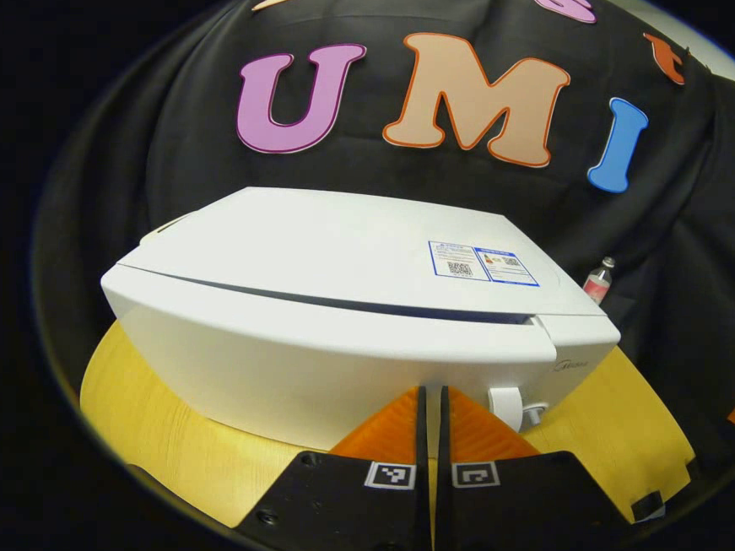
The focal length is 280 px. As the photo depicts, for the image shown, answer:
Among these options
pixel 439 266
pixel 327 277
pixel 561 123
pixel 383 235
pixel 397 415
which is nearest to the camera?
pixel 397 415

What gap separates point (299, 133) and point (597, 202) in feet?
2.271

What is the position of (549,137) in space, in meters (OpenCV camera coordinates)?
(0.344, -0.326, 0.382)

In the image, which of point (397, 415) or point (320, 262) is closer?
point (397, 415)

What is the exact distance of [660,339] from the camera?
43.6 cm

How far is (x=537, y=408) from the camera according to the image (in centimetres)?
15.9

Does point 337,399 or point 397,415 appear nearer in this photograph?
point 397,415

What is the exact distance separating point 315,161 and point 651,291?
1028mm

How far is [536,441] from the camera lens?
24.6cm

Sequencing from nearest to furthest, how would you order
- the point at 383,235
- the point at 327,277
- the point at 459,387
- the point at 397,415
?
the point at 397,415 → the point at 459,387 → the point at 327,277 → the point at 383,235

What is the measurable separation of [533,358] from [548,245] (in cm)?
54.3

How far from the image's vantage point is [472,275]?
0.168 meters

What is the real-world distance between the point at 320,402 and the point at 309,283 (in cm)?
8.5

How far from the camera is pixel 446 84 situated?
1.202 ft

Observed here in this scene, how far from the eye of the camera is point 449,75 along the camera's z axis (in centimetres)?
35.3

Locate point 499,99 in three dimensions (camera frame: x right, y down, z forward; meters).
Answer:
(0.223, -0.386, 0.363)

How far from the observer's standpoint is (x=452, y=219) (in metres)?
0.271

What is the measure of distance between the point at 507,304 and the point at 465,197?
0.429m

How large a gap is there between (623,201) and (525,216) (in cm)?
28.4

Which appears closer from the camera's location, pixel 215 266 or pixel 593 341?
pixel 593 341

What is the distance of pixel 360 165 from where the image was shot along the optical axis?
50.6 centimetres

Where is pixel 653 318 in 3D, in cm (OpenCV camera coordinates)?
(87.5, 16.4, 47.1)

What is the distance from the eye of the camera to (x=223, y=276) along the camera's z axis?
0.147m
